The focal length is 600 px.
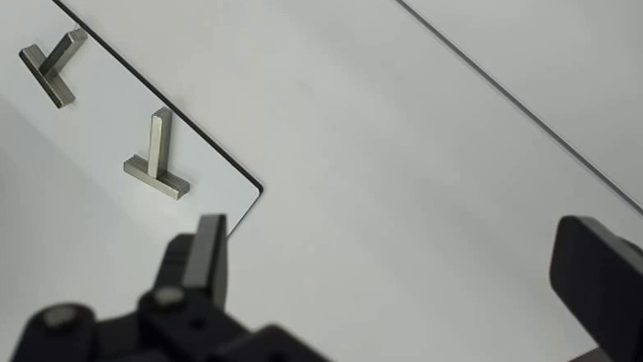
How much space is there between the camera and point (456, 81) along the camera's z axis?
37.5 cm

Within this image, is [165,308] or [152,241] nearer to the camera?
[165,308]

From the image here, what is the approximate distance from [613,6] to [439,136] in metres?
0.12

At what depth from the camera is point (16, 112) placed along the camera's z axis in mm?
598

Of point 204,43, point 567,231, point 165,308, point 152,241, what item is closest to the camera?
point 165,308

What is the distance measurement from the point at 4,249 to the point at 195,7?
1.554 feet

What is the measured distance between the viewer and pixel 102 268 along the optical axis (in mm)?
642

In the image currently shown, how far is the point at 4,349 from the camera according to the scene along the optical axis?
855 millimetres

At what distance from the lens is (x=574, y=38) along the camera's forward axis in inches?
13.18

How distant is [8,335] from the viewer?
2.716 feet

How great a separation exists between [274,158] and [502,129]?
0.17 metres

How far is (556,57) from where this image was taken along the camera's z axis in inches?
13.52

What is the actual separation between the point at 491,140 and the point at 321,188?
0.437ft

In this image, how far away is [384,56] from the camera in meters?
0.39

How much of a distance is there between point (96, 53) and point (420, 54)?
28.7 centimetres

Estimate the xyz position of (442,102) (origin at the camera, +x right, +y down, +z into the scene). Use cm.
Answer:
(7.5, -5.0, 38.5)

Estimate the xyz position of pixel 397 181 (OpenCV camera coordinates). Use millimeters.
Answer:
(53, 0, 425)

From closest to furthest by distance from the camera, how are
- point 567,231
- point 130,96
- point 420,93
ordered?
1. point 567,231
2. point 420,93
3. point 130,96

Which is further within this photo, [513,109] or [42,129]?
[42,129]

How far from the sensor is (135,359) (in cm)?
10.9

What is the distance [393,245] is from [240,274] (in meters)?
0.16

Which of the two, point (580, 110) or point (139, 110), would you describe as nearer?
point (580, 110)

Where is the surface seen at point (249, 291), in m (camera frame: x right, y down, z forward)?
(-0.066, 0.101, 0.546)
